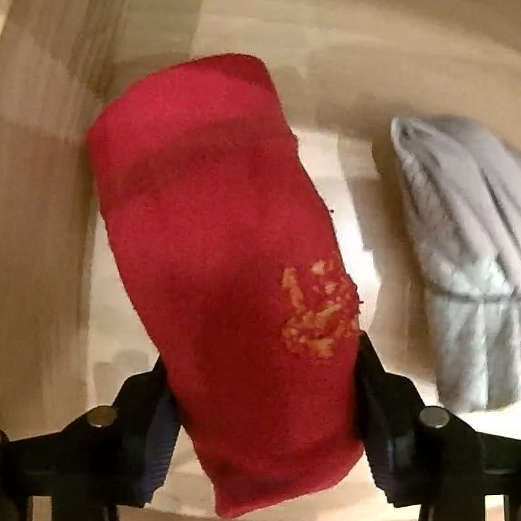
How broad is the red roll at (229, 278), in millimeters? 49 mm.
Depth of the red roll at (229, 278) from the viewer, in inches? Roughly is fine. 3 in.
